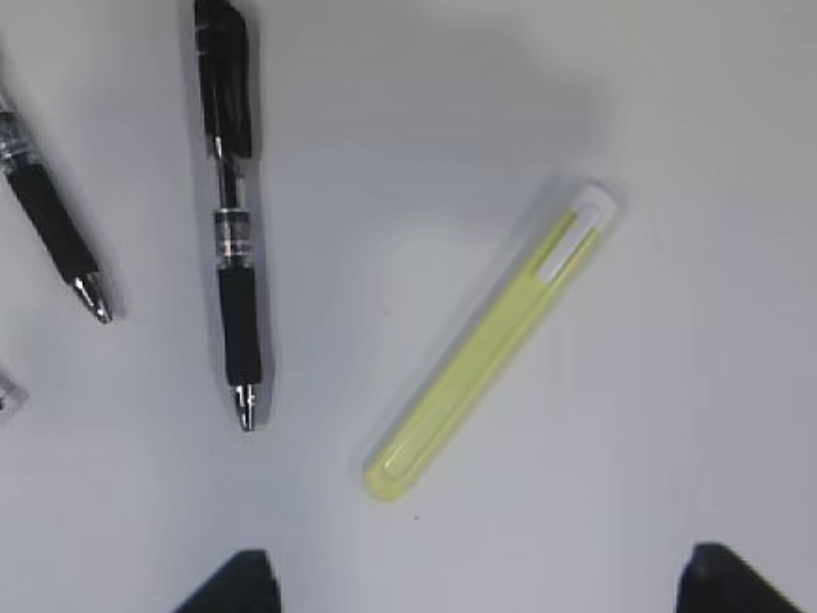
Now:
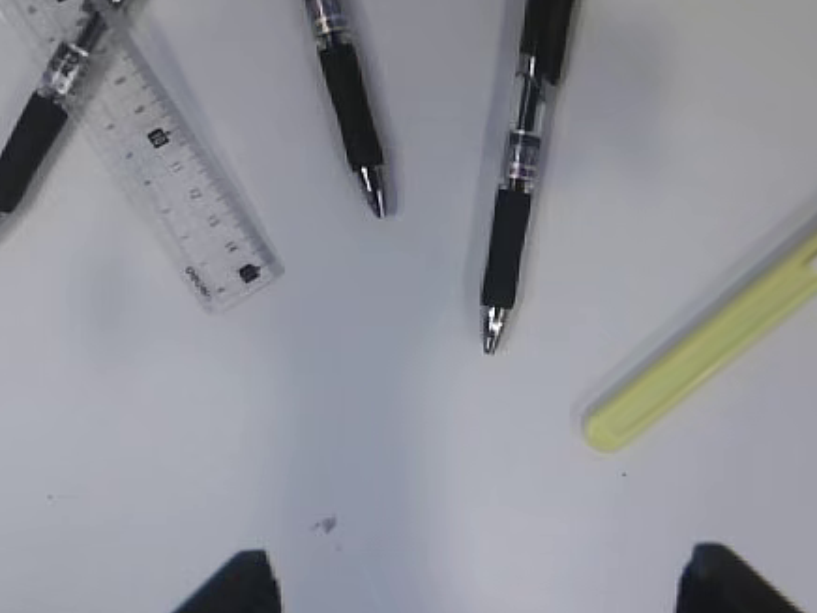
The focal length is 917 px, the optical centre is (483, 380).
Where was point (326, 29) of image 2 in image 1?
[9, 153]
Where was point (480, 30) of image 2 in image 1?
[166, 122]
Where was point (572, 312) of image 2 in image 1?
[326, 371]
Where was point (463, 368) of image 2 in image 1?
[225, 451]
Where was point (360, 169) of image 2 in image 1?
[74, 281]
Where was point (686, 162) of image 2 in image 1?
[400, 203]
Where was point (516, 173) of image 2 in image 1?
[229, 250]
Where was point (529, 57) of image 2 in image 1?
[214, 137]
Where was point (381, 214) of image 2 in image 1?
[107, 320]
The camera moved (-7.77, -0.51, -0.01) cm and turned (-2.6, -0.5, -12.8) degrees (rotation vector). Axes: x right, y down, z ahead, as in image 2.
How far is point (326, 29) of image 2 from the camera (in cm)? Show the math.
In image 1: (9, 153)
Lens distortion: small
Without the rotation = (9, 153) rotated by (2.6, 0.5, 12.8) degrees = (79, 10)
Disparity in x = 79 - 326 = -247 px
Pixels from centre = 79 - 483 = -404 px
Depth = (focal length · move right - pixels from centre · move ahead) / disparity = (917 · (-7.77) - (-404) · (-0.01)) / (-247) = (-7125.09 - 4.04) / (-247) = -7129.13 / (-247) = 28.9 cm
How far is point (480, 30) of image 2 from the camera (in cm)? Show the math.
In image 1: (166, 122)
Lens distortion: small
Without the rotation = (166, 122) rotated by (2.6, 0.5, 12.8) degrees = (240, 13)
Disparity in x = 240 - 480 = -240 px
Pixels from centre = 240 - 483 = -243 px
Depth = (focal length · move right - pixels from centre · move ahead) / disparity = (917 · (-7.77) - (-243) · (-0.01)) / (-240) = (-7125.09 - 2.43) / (-240) = -7127.52 / (-240) = 29.7 cm
